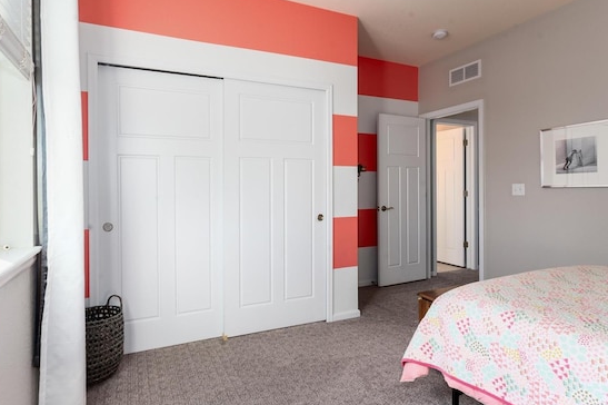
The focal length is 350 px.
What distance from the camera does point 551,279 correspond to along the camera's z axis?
1.76 meters

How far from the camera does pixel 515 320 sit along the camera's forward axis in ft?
4.38

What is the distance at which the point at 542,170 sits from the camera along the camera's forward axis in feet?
10.2

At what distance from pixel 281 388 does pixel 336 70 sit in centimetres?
243

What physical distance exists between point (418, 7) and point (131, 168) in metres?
2.63

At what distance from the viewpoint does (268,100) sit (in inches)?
107

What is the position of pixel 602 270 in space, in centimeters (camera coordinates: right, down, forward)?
(159, 36, 194)

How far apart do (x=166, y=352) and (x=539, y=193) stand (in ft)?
10.9

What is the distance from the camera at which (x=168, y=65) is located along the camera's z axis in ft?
7.71

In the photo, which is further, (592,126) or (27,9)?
(592,126)

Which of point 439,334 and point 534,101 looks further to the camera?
point 534,101

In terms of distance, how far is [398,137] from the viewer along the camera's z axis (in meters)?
4.11

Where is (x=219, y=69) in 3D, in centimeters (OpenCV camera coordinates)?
(-63, -99, 251)

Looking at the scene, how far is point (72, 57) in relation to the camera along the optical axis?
1626mm

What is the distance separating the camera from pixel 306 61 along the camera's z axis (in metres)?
2.82

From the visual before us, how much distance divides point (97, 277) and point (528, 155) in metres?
3.65

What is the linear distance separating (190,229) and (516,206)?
2.94 m

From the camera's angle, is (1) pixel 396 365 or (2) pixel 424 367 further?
(1) pixel 396 365

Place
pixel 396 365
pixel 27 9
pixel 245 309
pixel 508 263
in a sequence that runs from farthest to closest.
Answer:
pixel 508 263
pixel 245 309
pixel 396 365
pixel 27 9

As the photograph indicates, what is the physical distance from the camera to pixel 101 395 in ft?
6.20

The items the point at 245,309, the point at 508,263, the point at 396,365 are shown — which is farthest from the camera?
the point at 508,263

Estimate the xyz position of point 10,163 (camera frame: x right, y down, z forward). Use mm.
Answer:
(-1352, -182, 1519)

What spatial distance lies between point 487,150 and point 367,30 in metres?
1.70
